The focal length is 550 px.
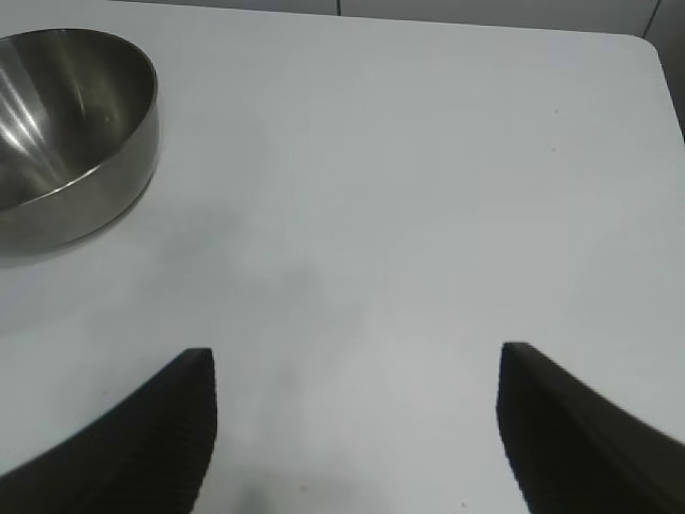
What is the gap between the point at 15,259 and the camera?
1.327ft

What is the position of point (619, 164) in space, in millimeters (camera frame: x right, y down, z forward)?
(237, -70, 480)

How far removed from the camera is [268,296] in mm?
384

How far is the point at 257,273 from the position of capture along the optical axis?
1.303 feet

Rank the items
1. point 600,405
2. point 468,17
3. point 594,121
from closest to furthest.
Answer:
1. point 600,405
2. point 594,121
3. point 468,17

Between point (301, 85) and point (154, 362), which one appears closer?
point (154, 362)

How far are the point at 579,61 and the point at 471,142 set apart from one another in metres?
0.193

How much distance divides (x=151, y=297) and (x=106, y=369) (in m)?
0.058

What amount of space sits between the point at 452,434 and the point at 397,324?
0.260ft

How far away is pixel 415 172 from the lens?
1.548ft

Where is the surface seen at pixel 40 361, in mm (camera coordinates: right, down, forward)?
(-193, 73, 350)

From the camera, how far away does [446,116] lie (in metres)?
0.526

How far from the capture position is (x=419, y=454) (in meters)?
0.312

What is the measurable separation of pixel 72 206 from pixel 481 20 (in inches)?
20.56

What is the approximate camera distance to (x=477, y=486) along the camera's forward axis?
0.301m

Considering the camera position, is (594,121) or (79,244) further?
(594,121)

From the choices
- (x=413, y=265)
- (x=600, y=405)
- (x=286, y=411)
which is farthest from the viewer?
(x=413, y=265)

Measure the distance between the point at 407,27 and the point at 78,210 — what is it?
1.423 feet

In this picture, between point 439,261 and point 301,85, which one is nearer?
point 439,261

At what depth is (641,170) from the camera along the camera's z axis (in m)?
0.475

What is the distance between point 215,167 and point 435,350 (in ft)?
0.811

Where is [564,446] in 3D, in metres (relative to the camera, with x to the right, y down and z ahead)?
(0.035, 0.033, 0.090)

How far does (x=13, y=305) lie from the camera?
37.7 centimetres
